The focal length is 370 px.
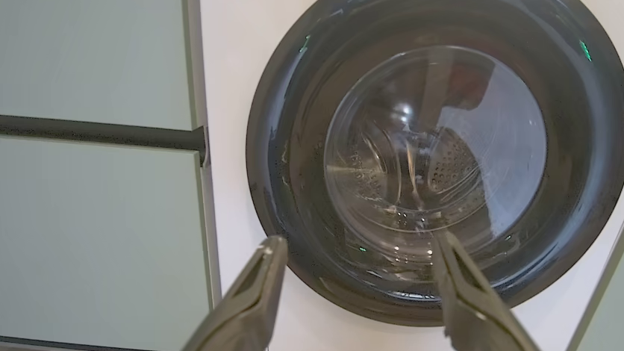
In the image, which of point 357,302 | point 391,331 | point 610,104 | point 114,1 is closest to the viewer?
point 610,104

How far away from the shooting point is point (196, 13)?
1.503ft

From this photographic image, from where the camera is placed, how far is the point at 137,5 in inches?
18.30

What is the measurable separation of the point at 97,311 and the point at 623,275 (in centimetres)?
89.1

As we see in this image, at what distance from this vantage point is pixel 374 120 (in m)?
0.482

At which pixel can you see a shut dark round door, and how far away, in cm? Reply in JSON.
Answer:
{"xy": [441, 137], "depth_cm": 48.0}

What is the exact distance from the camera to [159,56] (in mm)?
482

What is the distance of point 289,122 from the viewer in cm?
46.4

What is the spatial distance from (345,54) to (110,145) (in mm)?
342

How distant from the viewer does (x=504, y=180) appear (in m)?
0.479

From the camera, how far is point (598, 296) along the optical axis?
0.536 m

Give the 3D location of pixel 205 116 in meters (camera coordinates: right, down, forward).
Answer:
(-0.135, -0.075, 0.504)

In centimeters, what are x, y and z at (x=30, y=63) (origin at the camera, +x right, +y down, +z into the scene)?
(-34.8, -14.0, 50.8)

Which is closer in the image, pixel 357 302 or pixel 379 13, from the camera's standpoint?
pixel 379 13

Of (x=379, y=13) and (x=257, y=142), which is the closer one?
(x=379, y=13)

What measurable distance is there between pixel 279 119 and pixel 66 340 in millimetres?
603

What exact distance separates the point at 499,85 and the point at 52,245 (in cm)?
69.8

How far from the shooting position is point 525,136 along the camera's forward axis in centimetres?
44.9
